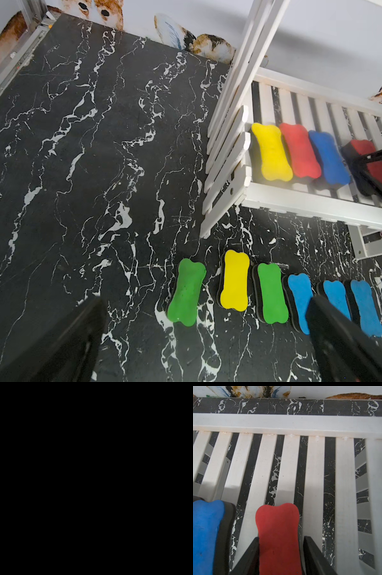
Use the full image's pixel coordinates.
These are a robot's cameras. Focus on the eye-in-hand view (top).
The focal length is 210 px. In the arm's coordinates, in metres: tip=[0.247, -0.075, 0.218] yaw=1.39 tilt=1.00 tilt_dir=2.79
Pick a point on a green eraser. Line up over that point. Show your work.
Green eraser: at (186, 293)
Going straight down, the gripper lands at: (164, 310)
Offset right in the image ≈ 0.023 m
Offset up in the image ≈ 0.017 m
Image right, in the arm's axes = (cos(yaw), sin(yaw)) = (cos(1.39), sin(1.39)) = (0.180, 0.984)
Image up, in the arm's axes = (-sin(yaw), cos(yaw)) = (-0.984, 0.180)
Move = offset right × image right + offset up × image up = 0.023 × (0.180, 0.984) + 0.017 × (-0.984, 0.180) = (-0.013, 0.026) m
New position = tip + move = (0.247, -0.075) + (-0.013, 0.026) = (0.234, -0.049) m
Distance to move = √((-0.013)² + 0.026²) = 0.029 m
Already lined up (within 0.02 m)? 0.029 ≥ 0.02, so no
